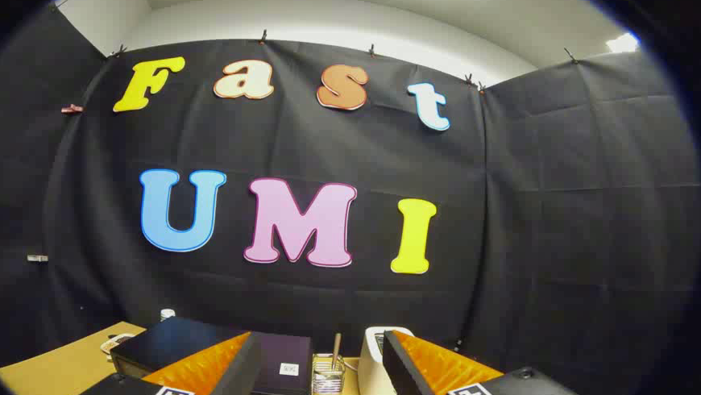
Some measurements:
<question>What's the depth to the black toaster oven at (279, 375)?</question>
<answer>About 28.3 centimeters</answer>
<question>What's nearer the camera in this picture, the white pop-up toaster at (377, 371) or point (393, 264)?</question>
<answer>The white pop-up toaster at (377, 371)</answer>
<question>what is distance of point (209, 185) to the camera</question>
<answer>About 78.1 centimeters</answer>
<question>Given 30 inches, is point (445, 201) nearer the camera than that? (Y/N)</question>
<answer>N</answer>
